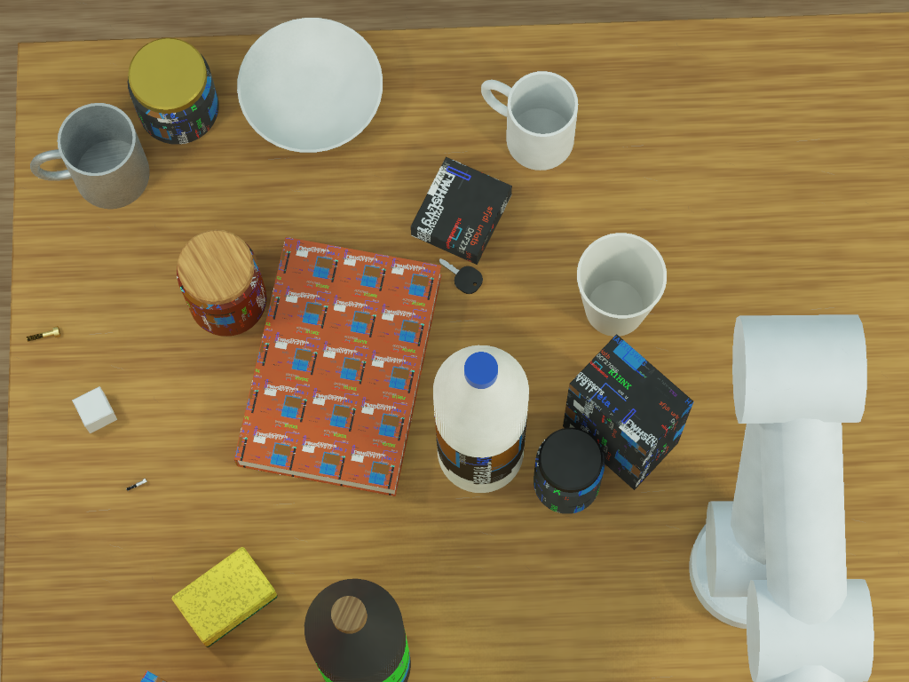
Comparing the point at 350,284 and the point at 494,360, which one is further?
the point at 350,284

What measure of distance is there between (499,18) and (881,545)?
4.274 feet

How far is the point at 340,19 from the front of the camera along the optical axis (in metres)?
3.21

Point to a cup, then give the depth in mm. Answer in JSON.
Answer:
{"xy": [620, 281], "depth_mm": 2235}

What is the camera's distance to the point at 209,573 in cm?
212.1

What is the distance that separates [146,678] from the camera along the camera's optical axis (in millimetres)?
1966

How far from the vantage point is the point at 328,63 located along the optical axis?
7.573 ft

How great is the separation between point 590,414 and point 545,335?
17.9 cm

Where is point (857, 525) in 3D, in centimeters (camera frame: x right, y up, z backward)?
(40.5, -18.5, -216.4)

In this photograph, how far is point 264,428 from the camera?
2.17 meters

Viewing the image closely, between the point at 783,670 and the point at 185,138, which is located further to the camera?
the point at 185,138

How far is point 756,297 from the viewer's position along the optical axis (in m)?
2.23

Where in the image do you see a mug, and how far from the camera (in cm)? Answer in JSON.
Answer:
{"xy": [537, 118], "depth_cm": 228.8}

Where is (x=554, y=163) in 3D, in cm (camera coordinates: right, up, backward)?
(10.5, 18.7, -226.6)

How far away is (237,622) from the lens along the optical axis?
2126mm

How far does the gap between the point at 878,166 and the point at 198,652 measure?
2.854 ft

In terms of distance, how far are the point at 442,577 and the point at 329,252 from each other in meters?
0.35

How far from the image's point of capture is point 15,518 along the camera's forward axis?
2.17 metres

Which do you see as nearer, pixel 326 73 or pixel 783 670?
pixel 783 670
